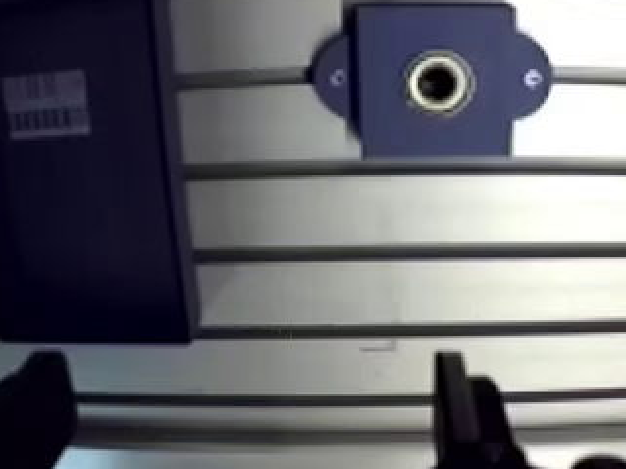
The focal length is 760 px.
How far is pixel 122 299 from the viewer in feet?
1.410

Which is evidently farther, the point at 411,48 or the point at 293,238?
the point at 293,238

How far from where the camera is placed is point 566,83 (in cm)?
36.8

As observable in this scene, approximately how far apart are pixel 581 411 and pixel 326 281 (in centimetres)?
18.5

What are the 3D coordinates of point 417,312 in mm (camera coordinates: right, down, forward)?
(59, 45, 428)

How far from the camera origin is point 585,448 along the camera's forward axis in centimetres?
44.7

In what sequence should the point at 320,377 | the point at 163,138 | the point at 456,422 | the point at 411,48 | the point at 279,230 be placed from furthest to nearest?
the point at 320,377 → the point at 279,230 → the point at 163,138 → the point at 411,48 → the point at 456,422

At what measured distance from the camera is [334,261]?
41.9 cm

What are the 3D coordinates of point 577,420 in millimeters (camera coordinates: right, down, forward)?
(169, 119, 450)

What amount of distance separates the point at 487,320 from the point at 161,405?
21.3 centimetres

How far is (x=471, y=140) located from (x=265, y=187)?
0.114m

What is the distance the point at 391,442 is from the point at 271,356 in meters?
0.096

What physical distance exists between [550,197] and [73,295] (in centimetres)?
27.9

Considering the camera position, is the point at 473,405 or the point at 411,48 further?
the point at 411,48

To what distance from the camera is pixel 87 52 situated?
1.226 feet

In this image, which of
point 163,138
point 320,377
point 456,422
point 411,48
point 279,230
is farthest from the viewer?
point 320,377

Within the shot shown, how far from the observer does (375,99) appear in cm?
35.5

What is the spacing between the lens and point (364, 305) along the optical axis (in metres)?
0.428

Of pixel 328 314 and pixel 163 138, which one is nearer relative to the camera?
pixel 163 138

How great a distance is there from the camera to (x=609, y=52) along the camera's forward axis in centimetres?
35.7

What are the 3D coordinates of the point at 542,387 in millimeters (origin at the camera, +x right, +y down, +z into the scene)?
(140, 94, 441)

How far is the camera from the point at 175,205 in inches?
15.28
